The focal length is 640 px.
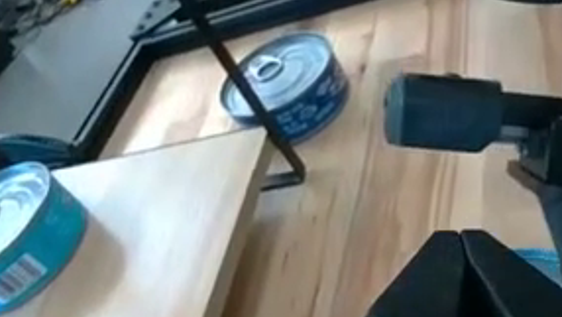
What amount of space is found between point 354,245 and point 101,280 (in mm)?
133

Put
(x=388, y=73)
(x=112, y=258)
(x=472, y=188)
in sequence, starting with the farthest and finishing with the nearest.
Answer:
1. (x=388, y=73)
2. (x=112, y=258)
3. (x=472, y=188)

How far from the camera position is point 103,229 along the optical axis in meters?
0.387

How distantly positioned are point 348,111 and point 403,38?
0.076 metres

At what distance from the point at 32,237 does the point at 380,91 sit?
0.223 m

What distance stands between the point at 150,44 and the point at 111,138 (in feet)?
0.354

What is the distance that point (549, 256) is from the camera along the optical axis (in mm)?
273

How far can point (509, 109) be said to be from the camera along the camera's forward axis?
0.186 meters

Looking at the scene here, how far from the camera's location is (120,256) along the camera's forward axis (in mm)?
362

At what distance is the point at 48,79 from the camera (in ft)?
10.221

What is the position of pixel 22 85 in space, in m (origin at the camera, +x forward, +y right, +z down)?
(3.211, -1.163, -0.338)

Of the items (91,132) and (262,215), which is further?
(91,132)

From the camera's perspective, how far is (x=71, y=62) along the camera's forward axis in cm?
314.6

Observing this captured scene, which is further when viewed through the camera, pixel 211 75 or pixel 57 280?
pixel 211 75

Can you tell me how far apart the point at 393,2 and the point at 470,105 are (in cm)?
34.1

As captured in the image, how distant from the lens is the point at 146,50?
2.017 feet

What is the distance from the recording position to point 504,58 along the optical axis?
388 mm

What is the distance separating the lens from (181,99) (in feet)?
1.786

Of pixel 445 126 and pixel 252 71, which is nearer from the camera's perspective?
pixel 445 126

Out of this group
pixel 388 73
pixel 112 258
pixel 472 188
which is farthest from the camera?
pixel 388 73

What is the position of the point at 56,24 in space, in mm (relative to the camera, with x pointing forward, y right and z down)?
(3614, -1150, -704)

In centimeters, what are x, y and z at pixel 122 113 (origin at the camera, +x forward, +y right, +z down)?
(57.5, -13.0, -3.9)

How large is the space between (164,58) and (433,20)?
0.268 metres
